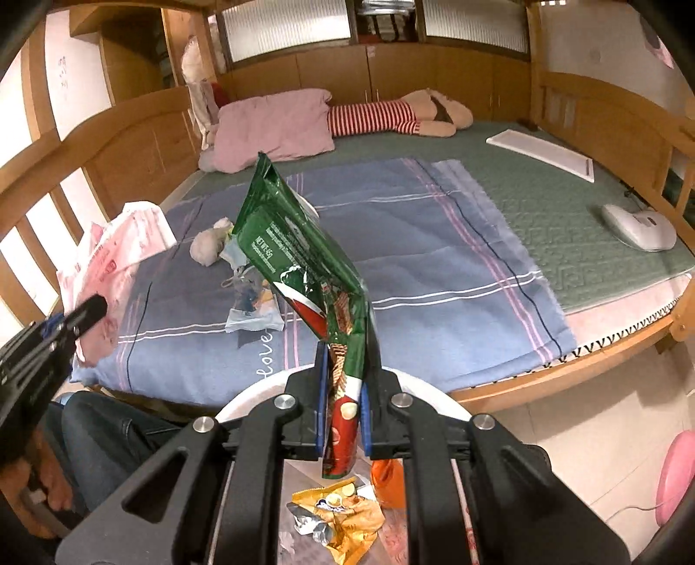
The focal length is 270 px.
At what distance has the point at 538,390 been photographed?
0.291 m

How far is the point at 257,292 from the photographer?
1.391ft

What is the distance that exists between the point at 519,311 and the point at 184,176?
1219mm

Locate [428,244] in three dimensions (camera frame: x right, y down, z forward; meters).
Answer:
(0.151, -0.067, 0.456)

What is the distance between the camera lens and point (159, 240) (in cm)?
16.5

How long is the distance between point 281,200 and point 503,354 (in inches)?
12.73

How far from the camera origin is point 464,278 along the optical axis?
38.7 cm

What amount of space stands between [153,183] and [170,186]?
0.317 ft

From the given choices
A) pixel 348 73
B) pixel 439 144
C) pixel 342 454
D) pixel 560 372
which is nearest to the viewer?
pixel 342 454

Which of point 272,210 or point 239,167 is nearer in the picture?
point 272,210

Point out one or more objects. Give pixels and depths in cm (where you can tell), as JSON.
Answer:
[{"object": "white-lined bin", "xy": [243, 402], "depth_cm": 22.8}, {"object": "upright green snack bag", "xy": [300, 257], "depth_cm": 12.4}, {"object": "bed", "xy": [587, 226]}, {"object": "striped plush doll", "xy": [391, 115], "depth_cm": 100.1}]

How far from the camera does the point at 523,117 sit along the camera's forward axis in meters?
1.186

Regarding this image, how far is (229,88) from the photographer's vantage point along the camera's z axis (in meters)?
1.134

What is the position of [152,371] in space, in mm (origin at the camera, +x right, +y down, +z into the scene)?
(-312, 146, 336)

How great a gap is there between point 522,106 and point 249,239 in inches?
74.88

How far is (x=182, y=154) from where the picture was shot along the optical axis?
0.906 m

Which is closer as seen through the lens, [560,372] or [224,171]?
[560,372]

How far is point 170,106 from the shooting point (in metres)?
0.750
